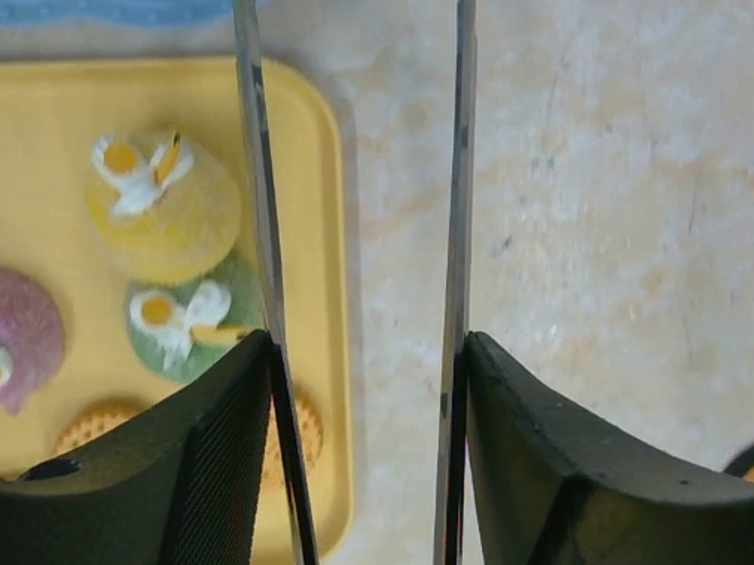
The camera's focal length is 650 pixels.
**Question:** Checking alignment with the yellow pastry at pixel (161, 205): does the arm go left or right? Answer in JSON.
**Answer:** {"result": "left"}

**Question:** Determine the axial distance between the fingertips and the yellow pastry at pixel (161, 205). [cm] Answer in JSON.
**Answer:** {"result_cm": 7.1}

